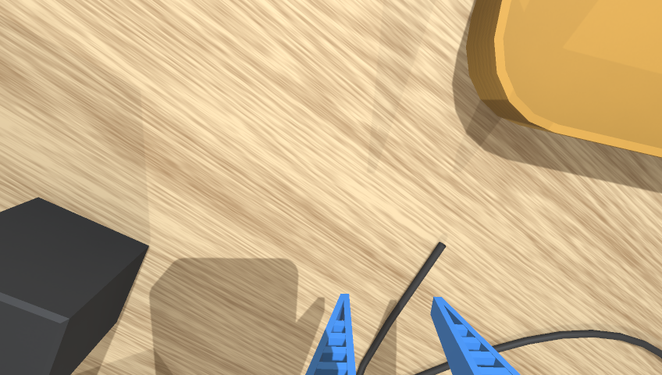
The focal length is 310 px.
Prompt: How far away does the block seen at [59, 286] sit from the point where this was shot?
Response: 101 millimeters

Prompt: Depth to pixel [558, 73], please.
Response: 116 millimeters

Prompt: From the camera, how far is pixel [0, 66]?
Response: 114 millimeters

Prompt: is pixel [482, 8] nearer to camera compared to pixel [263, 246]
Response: yes

